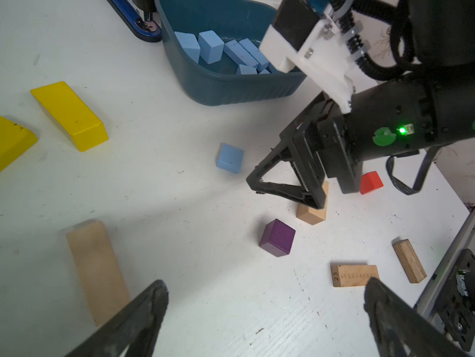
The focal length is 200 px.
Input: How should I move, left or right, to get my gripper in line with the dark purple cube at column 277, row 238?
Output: Looks like right.
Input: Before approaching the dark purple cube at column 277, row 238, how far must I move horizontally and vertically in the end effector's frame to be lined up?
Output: It's 1.2 cm to the right and 7.6 cm down in the gripper's frame.
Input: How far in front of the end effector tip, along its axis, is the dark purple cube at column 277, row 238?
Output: The dark purple cube at column 277, row 238: 11.2 cm.
